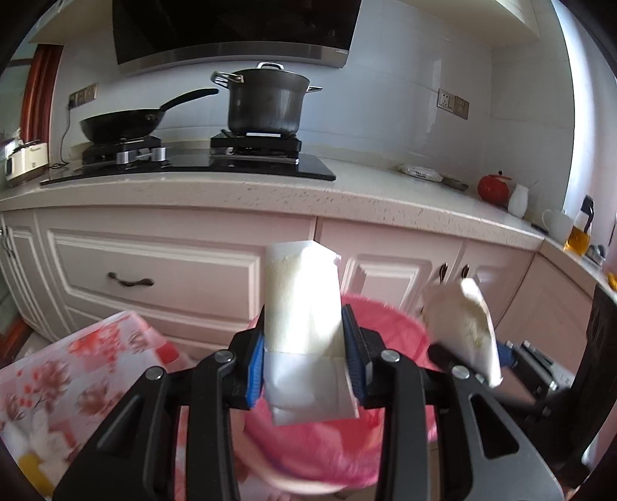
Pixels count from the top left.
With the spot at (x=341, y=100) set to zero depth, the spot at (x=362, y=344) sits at -0.647 m.
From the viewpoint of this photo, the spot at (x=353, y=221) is 0.354 m away.
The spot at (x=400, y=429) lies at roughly 0.043 m from the camera.
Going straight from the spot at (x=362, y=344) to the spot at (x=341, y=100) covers 0.883 m.
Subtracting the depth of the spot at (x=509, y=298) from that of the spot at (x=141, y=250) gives -0.118 m.
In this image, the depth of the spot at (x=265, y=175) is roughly 0.352 m.
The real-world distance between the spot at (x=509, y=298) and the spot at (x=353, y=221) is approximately 0.552 m.
